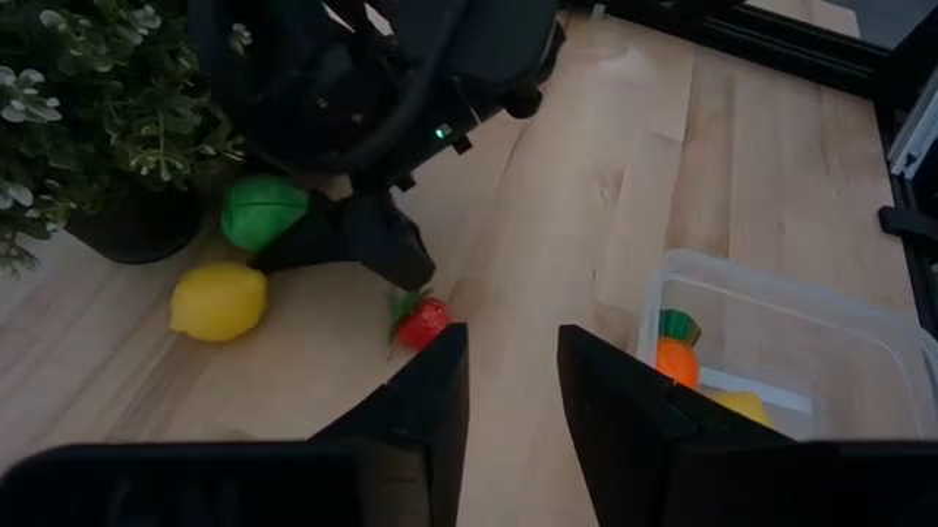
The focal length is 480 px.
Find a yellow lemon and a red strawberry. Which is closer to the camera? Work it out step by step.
Yellow lemon: at (220, 294), depth ≈ 25.7 cm
Red strawberry: at (418, 309), depth ≈ 28.9 cm
Depths: 25.7 < 28.9
Answer: yellow lemon
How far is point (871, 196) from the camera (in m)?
0.445
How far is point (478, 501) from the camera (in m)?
0.258
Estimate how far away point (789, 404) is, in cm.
31.6
